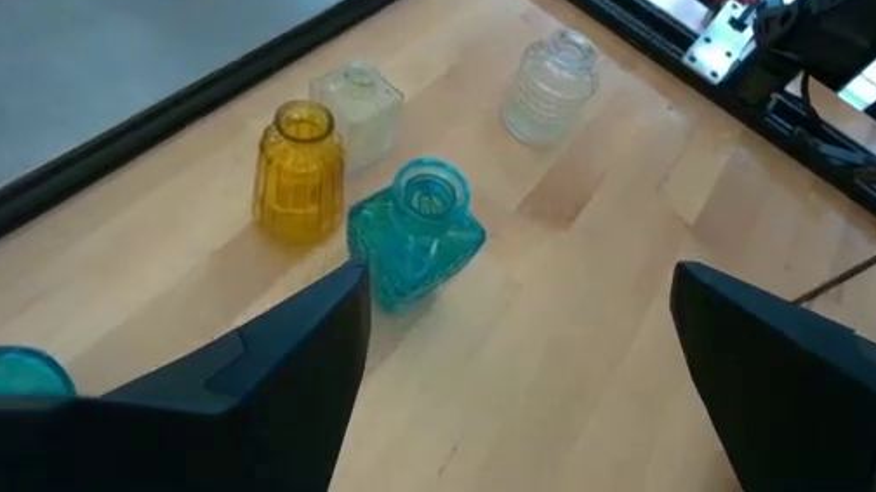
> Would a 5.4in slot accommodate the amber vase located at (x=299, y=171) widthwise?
Yes
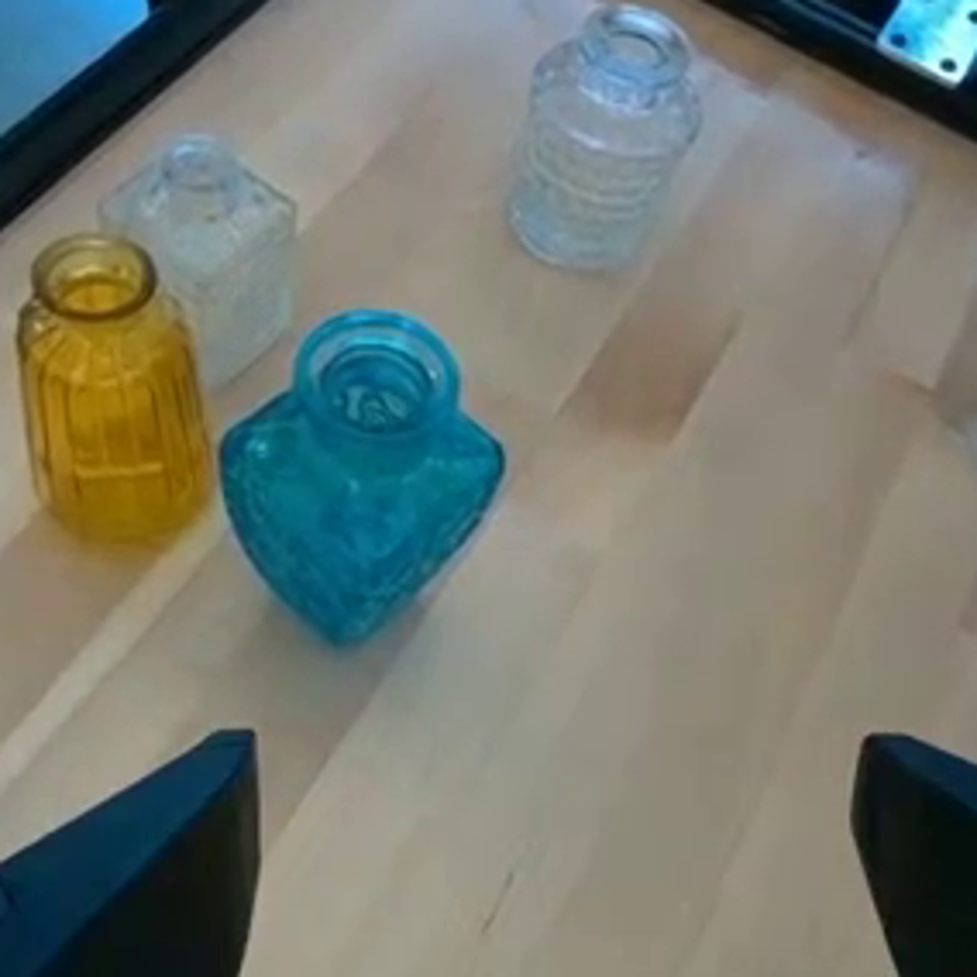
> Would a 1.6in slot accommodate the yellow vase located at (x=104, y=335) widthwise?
No
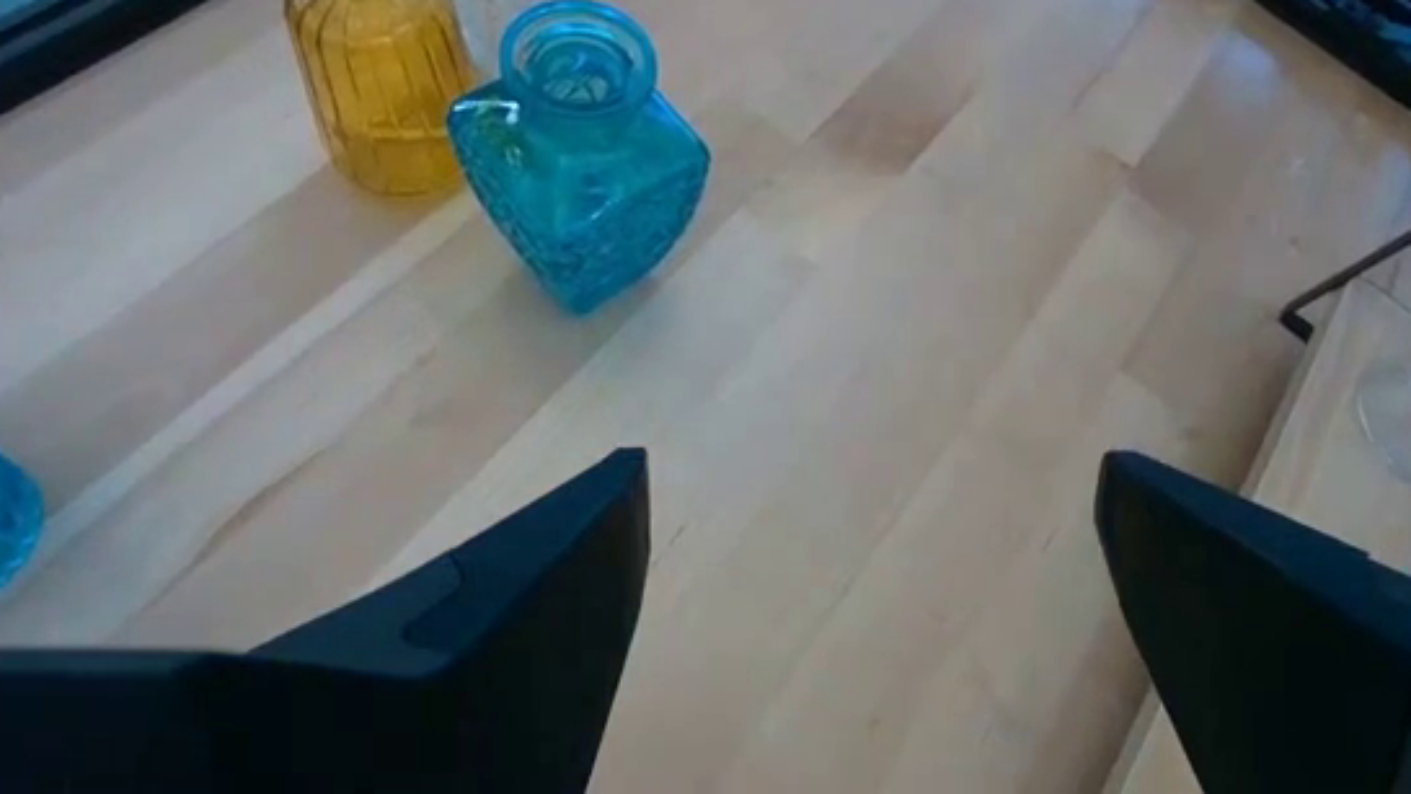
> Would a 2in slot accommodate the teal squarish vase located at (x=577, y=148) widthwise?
No
